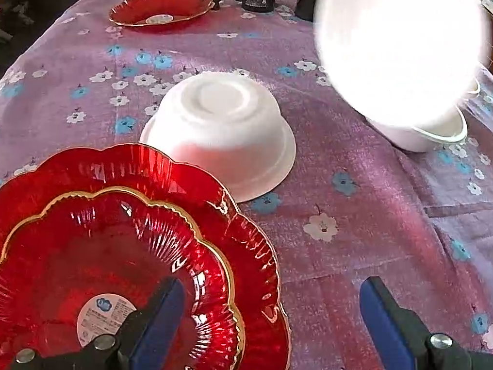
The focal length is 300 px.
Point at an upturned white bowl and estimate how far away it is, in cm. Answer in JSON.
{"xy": [221, 130], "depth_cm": 19.3}
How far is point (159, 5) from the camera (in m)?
0.388
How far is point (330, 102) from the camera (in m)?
0.303
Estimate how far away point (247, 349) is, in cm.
13.0
